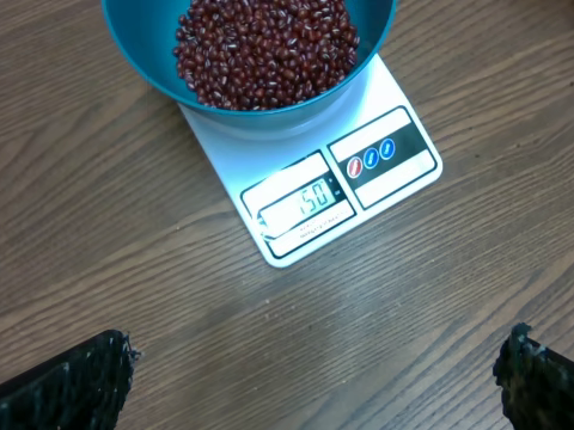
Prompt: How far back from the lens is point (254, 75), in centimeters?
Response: Point (254, 75) sits 26.3 cm from the camera.

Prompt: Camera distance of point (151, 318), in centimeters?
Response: The camera is separated from point (151, 318) by 29.5 cm.

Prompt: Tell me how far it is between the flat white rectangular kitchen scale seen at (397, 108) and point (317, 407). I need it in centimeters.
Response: The segment joining the flat white rectangular kitchen scale seen at (397, 108) and point (317, 407) has a length of 23.0 cm.

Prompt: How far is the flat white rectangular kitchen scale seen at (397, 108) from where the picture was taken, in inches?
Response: Seen from the camera, the flat white rectangular kitchen scale seen at (397, 108) lies at a depth of 11.4 in.

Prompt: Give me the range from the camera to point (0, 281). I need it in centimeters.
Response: Relative to the camera, point (0, 281) sits at a depth of 30.6 cm.

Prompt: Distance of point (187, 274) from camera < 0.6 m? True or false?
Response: true

